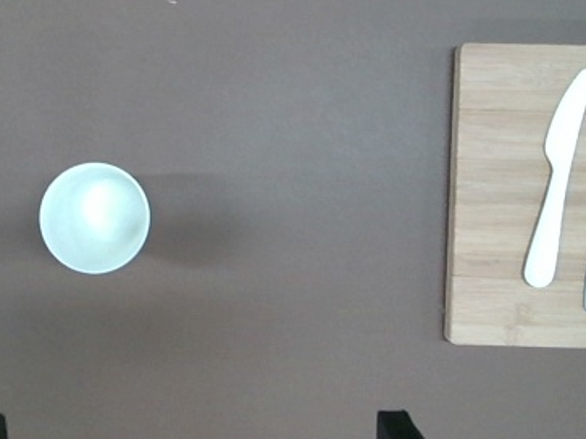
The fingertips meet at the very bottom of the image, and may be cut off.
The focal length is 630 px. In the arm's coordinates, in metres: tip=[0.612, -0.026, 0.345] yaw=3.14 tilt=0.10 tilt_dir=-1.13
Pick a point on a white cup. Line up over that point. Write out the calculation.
White cup: pixel (94, 212)
Spot straight below the gripper: (234, 257)
Gap right in the image ≈ -0.113 m
Gap up in the image ≈ 0.039 m
Image right, in the arm's axes = (cos(yaw), sin(yaw)) = (cos(3.14), sin(3.14)) = (-1.000, 0.002)
Image up, in the arm's axes = (-sin(yaw), cos(yaw)) = (-0.002, -1.000)
Move = gap right × image right + gap up × image up = -0.113 × (-1.000, 0.002) + 0.039 × (-0.002, -1.000) = (0.113, -0.039) m
New position = tip + move = (0.612, -0.026) + (0.113, -0.039) = (0.725, -0.065) m
Length of the move = √(0.113² + (-0.039)²) = 0.120 m
Already lined up (within 0.02 m)? 0.120 ≥ 0.02, so no
